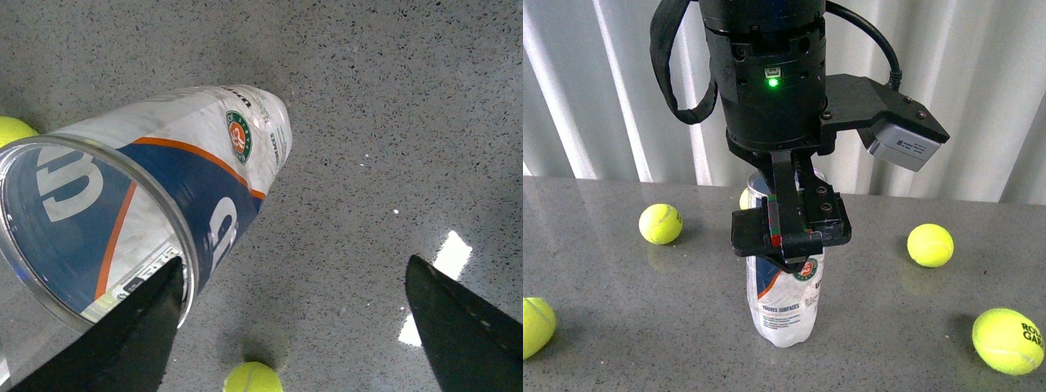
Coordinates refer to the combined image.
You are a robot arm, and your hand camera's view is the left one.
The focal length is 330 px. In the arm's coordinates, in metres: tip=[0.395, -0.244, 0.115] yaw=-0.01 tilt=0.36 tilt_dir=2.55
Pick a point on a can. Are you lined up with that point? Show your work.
Can: pixel (163, 196)
Going straight down, the gripper lands at: (338, 156)
Gap right in the picture: about -0.036 m
Gap up in the picture: about 0.023 m, ignoring height (the point only appears below the landing spot because of the viewpoint)
Picture right, in the arm's axes = (cos(yaw), sin(yaw)) = (cos(-0.01), sin(-0.01)) = (1.000, -0.010)
Picture up, in the arm's axes = (-sin(yaw), cos(yaw)) = (0.010, 1.000)
Move = gap right * picture right + gap up * picture up = -0.036 * (1.000, -0.010) + 0.023 * (0.010, 1.000) = (-0.036, 0.023) m
Target = tip + move = (0.395, -0.244) + (-0.036, 0.023) = (0.359, -0.221) m
Length of the move = sqrt((-0.036)^2 + 0.023^2) = 0.043 m
Lined up (within 0.02 m)? 0.043 >= 0.02, so no
